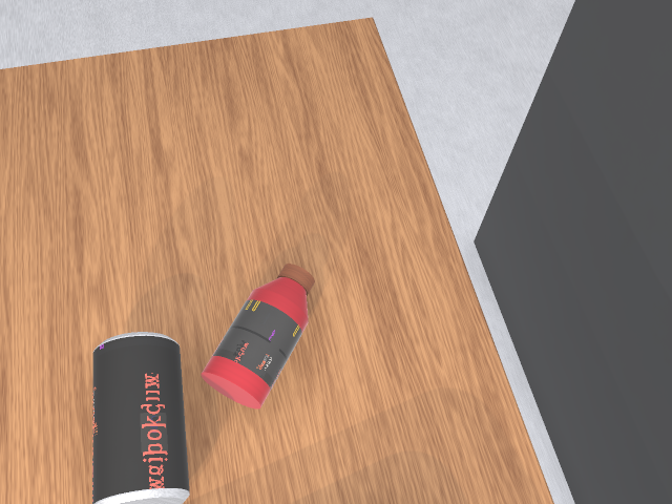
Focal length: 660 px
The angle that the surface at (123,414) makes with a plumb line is 83 degrees.
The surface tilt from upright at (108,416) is 62 degrees.
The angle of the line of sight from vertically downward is 29 degrees.
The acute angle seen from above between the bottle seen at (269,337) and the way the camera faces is 23 degrees.
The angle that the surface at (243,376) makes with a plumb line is 71 degrees.
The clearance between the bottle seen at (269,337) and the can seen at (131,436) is 1.5 cm.
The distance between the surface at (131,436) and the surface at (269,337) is 12.2 cm.
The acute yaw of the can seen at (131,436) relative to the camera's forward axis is 13 degrees.
